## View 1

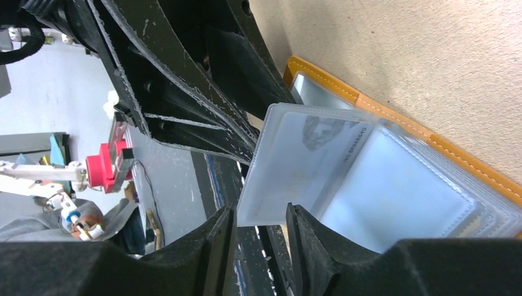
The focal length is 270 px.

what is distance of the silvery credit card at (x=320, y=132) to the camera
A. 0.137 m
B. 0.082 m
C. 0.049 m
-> A
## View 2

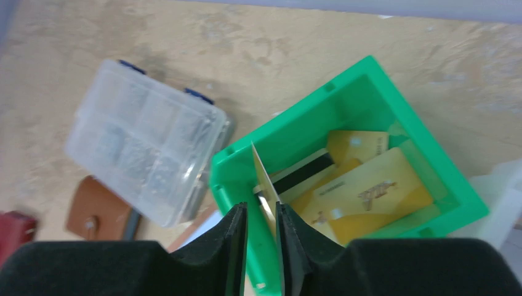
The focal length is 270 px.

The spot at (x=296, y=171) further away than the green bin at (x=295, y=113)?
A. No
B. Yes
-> B
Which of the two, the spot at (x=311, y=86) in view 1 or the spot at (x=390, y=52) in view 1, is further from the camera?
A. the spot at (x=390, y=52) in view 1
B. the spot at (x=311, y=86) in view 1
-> B
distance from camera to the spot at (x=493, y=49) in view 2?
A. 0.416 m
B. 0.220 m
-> B
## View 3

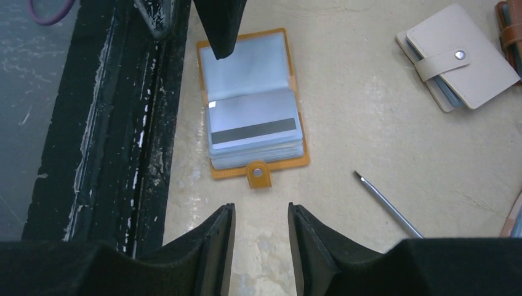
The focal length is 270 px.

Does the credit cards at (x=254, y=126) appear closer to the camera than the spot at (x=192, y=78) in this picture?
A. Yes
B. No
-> A
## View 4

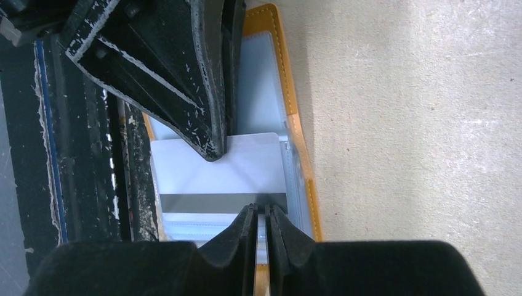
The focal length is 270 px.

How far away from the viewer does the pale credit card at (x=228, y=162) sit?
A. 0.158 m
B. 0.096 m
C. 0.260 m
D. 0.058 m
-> A
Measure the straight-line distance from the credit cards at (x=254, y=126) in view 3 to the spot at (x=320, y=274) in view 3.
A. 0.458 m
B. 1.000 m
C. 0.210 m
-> C
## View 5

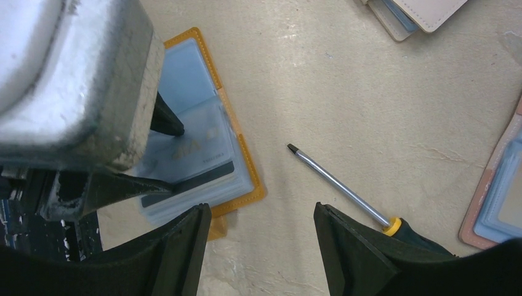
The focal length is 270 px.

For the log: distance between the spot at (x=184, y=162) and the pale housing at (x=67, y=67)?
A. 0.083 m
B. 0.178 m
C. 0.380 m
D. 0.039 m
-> B
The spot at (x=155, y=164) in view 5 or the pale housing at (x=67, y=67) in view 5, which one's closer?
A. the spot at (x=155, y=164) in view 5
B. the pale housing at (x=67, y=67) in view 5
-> B
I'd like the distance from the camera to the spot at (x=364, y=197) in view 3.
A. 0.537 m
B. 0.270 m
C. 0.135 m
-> B
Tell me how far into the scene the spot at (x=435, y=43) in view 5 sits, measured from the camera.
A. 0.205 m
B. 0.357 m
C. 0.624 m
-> A
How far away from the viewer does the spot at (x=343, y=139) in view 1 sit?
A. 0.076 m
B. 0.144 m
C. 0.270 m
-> B
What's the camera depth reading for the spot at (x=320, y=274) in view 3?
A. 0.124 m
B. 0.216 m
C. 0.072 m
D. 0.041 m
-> C
